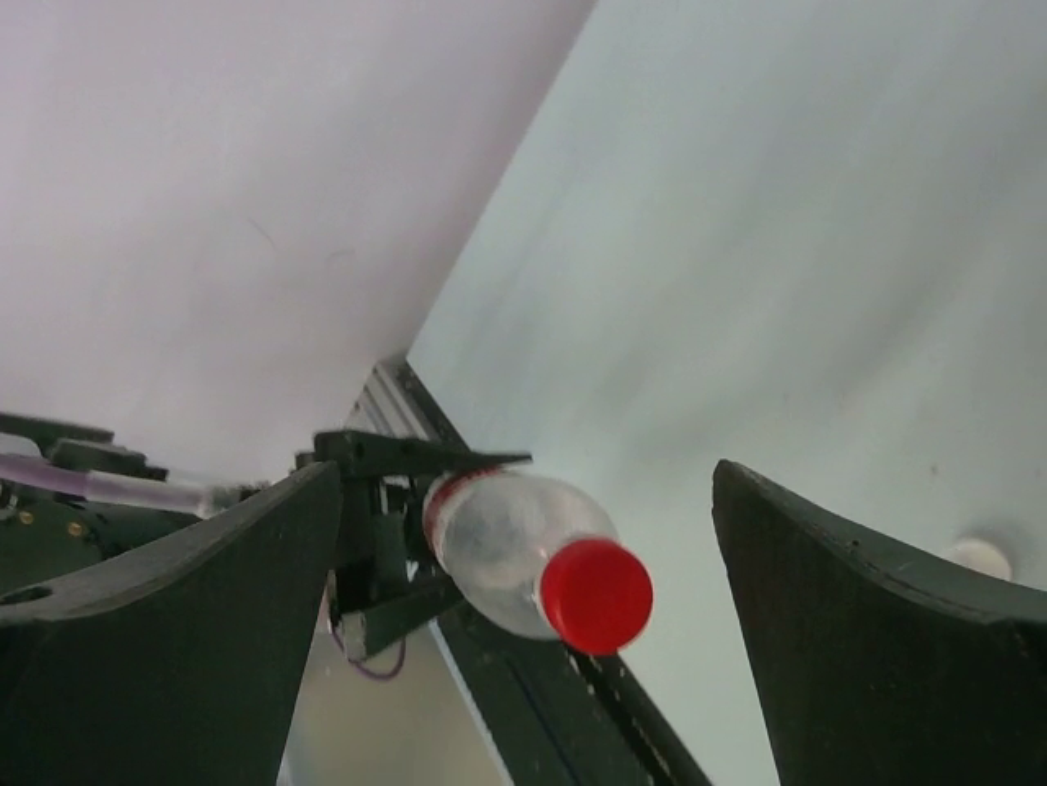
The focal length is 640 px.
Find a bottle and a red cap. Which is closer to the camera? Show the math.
Bottle: pixel (529, 547), depth ≈ 23.8 cm
Red cap: pixel (594, 588), depth ≈ 18.2 cm
Comparison: 18.2 < 23.8
Answer: red cap
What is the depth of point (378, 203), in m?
0.781
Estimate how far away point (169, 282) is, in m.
0.710
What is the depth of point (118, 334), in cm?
71.3
